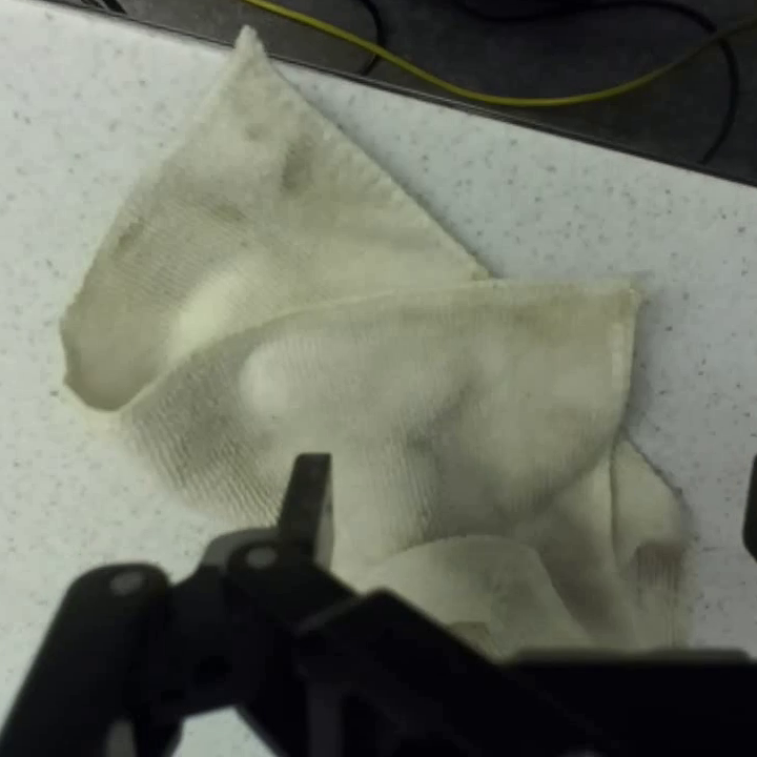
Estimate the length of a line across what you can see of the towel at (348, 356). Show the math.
Actual span ≈ 21.4 cm
Endpoints: (123, 208), (682, 578)
Span in pixels = sqrt((682 - 123)^2 + (578 - 208)^2) = 670 px
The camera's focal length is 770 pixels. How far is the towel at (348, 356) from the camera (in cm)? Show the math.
Depth = focal length * actual span / span in pixels = 770 * 21.4 / 670 = 24.6 cm
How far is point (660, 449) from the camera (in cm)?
25.5
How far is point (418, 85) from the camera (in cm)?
114.0
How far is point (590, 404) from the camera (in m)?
0.236
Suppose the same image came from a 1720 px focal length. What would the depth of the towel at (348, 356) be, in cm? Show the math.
Depth = focal length * actual span / span in pixels = 1720 * 21.4 / 670 = 54.9 cm
